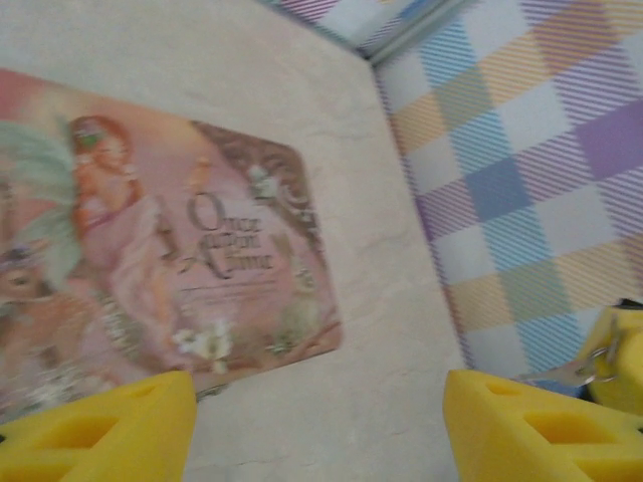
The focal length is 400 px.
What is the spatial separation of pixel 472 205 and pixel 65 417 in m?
0.702

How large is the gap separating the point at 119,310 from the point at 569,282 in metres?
0.627

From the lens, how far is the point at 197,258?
0.246m

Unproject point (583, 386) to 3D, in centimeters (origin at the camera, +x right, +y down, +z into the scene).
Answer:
(12.0, 6.5, 17.5)

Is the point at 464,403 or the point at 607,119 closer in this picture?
the point at 464,403

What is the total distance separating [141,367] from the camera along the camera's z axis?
0.660ft

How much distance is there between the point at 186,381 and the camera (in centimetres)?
8.8

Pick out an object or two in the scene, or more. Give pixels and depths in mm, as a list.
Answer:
- tin (151,262): 223 mm
- key (563,375): 185 mm

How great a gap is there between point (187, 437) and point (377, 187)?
55.5 centimetres

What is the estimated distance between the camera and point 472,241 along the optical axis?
0.689 m

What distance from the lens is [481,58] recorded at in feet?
2.195

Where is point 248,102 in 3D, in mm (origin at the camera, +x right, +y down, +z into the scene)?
(-78, -163, 459)

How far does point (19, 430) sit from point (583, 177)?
0.694 meters

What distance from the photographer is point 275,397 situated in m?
0.357

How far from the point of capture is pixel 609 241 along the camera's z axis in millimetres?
562

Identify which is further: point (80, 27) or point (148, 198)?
point (80, 27)

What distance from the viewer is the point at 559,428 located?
7.1 centimetres

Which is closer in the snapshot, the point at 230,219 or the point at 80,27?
the point at 230,219
